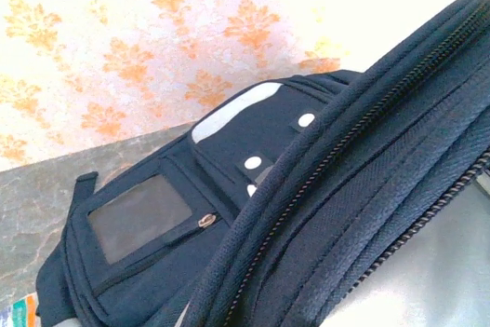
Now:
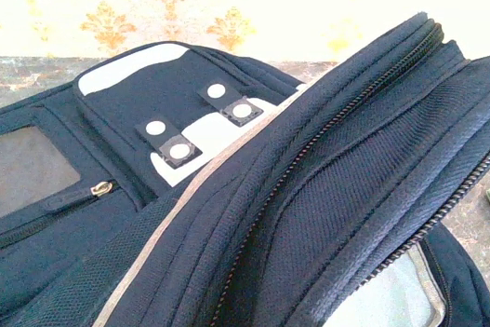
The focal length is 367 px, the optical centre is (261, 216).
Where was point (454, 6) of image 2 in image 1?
out of view
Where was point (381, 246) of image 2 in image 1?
moved
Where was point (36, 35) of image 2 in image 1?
[152, 114]
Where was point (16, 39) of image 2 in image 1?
[138, 122]
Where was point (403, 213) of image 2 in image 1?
moved
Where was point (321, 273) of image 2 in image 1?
on the gripper
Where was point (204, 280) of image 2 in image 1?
moved
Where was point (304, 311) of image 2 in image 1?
on the gripper
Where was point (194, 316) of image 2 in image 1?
moved
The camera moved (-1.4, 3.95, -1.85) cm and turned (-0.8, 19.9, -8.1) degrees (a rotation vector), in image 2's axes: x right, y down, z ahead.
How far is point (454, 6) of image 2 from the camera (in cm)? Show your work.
Same point in image 1: out of view, so can't triangulate
Estimated depth ≈ 46.8 cm
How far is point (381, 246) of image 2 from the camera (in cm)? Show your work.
Same point in image 1: it moved, so can't triangulate
Estimated depth ≈ 7.2 cm
